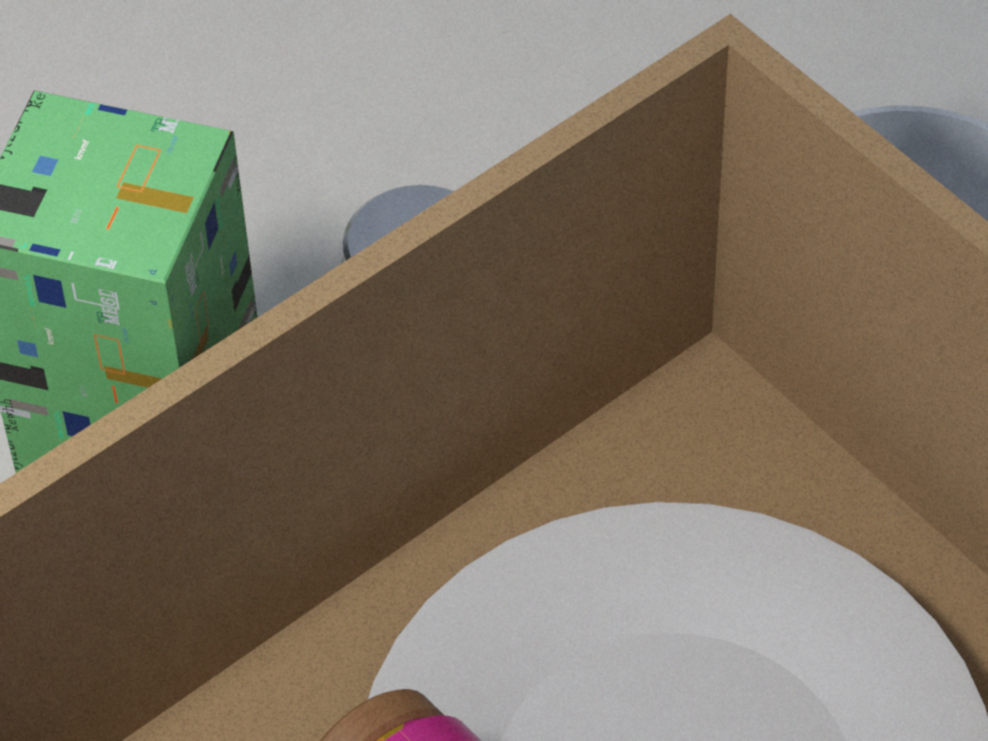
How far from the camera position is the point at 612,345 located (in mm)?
1205

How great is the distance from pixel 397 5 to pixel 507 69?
0.063 meters

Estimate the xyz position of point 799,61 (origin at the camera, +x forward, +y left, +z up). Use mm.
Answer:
(1346, -132, 133)

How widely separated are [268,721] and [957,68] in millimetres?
429

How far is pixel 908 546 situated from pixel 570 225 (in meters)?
0.187

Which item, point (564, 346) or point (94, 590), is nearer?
point (94, 590)

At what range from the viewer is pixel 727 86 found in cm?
113.8

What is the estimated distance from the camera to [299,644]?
1.167 metres

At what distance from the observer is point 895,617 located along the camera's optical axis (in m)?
1.149

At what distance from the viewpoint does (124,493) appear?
1041mm

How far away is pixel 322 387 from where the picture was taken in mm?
1083

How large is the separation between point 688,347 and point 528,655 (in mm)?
162

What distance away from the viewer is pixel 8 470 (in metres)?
1.222

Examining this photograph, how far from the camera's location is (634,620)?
45.81 inches

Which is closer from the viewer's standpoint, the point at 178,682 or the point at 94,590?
the point at 94,590

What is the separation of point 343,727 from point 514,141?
1.145 ft

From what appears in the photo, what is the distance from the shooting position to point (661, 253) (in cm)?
118.4

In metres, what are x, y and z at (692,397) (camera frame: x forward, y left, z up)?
(1.233, -0.078, -0.011)

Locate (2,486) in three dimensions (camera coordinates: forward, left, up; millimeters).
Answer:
(1009, 159, -38)

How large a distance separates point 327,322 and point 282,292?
0.714 feet
